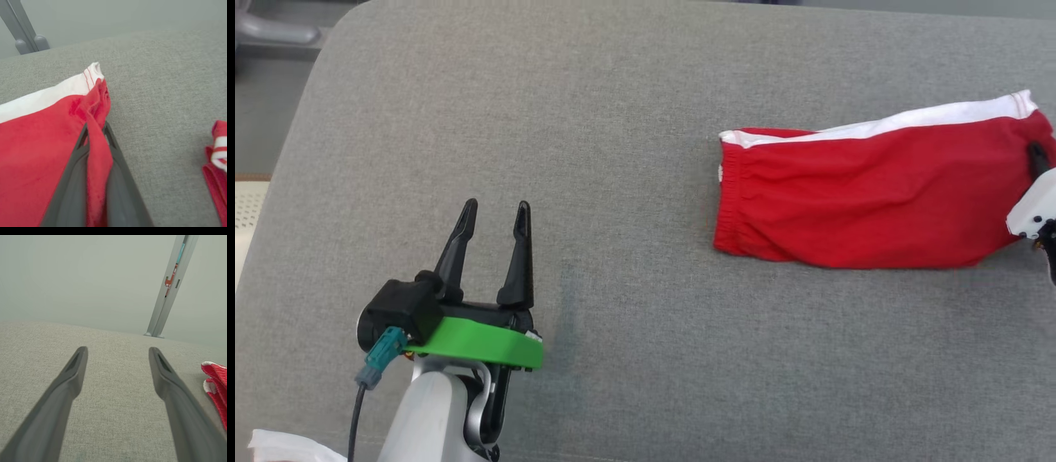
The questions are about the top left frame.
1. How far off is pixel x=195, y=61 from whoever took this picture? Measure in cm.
In this image, the depth of pixel x=195, y=61 is roughly 20.5 centimetres.
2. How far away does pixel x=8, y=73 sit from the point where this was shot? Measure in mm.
Pixel x=8, y=73 appears at a camera distance of 208 millimetres.
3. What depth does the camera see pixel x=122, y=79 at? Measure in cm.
Looking through the camera, pixel x=122, y=79 is about 19.0 centimetres away.
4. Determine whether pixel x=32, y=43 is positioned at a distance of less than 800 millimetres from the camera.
yes
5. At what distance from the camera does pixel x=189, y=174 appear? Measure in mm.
Along the camera's viewing axis, pixel x=189, y=174 is 134 millimetres out.
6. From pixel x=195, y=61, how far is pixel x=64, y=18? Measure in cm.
distance from pixel x=195, y=61 to pixel x=64, y=18 is roughly 41.0 centimetres
